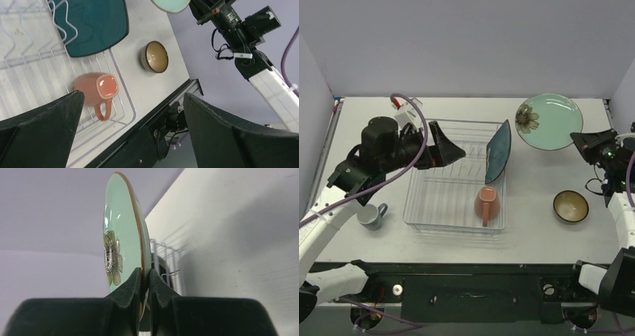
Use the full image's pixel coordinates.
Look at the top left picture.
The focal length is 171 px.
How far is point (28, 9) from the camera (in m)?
0.386
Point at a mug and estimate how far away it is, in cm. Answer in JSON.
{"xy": [96, 89], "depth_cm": 33.0}
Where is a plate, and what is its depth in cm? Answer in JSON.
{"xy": [88, 16], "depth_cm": 35.9}
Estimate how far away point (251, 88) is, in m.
0.702
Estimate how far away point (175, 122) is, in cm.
59.1
